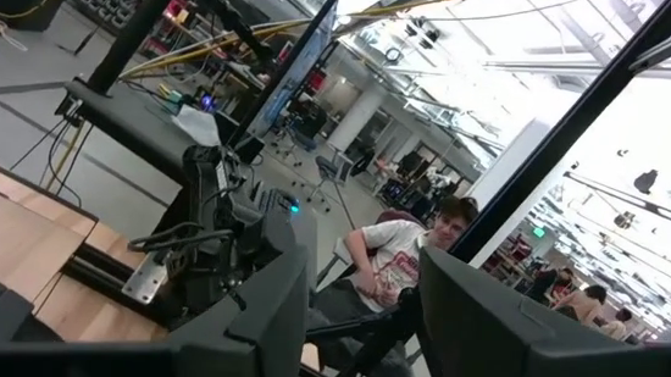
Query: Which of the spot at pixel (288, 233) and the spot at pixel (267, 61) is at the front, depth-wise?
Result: the spot at pixel (288, 233)
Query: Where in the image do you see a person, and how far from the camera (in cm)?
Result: (394, 245), 193 cm
